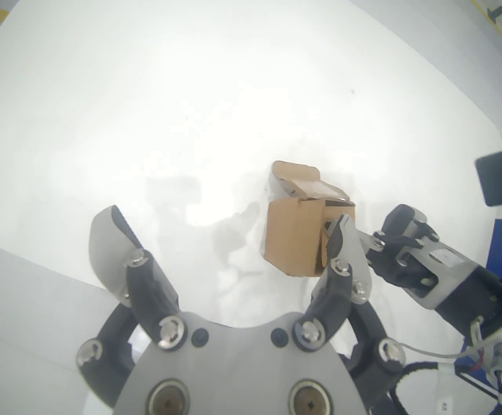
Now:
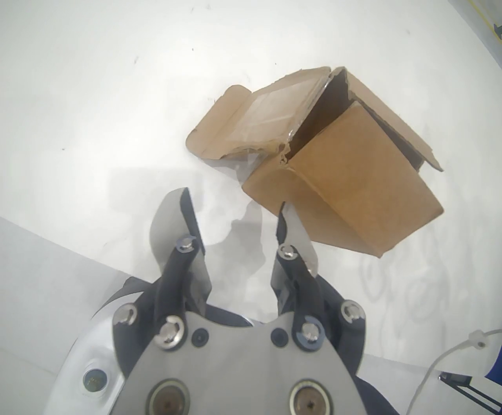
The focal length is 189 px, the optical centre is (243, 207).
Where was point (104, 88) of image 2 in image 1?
[125, 191]
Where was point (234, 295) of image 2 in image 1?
[218, 313]
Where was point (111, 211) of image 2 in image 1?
hidden
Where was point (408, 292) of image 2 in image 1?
hidden
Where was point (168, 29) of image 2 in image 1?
[160, 142]
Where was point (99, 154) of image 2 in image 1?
hidden
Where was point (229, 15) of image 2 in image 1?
[202, 122]
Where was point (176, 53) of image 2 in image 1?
[168, 159]
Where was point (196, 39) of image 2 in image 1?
[180, 146]
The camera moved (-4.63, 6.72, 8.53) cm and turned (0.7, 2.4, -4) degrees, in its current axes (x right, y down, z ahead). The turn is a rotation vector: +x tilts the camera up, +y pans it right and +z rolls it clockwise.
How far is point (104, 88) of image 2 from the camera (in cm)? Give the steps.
Match in image 1: (125, 191)
Lens distortion: too large to triangulate
Depth ≈ 14.2 cm
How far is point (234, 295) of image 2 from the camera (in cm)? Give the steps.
Match in image 1: (218, 313)
Lens distortion: small
Corrected for the turn = (218, 313) rotated by (-0.7, -2.4, 4) degrees = (202, 315)
Parallax in x = 202 − 234 = -32 px
Pixels from centre = 202 − 243 = -41 px
Depth = (focal length × move right − pixels from centre × move ahead) ÷ parallax = (189 × (-4.63) − (-41) × 8.53) ÷ (-32) = (-875.07 − (-349.73)) ÷ (-32) = -525.34 ÷ (-32) = 16.4 cm
